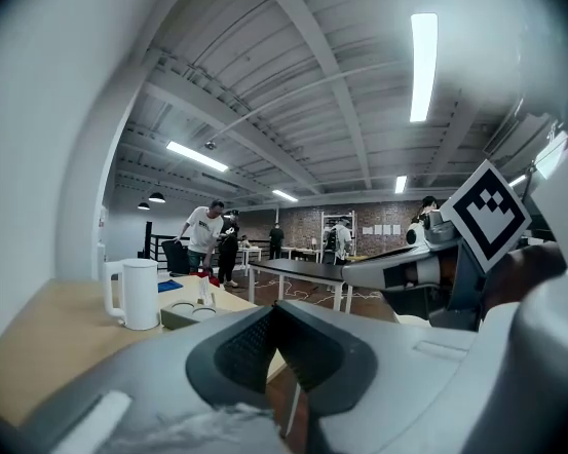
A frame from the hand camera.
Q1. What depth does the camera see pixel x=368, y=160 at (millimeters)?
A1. 3160 millimeters

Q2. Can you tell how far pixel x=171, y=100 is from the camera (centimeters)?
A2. 125.0 centimeters

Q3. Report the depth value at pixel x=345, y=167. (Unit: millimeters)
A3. 3655 millimeters

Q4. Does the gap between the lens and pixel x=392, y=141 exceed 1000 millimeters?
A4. Yes

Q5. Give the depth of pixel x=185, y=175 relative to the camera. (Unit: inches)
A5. 169.0 inches

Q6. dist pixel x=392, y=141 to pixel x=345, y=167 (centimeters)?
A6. 139.0 centimeters

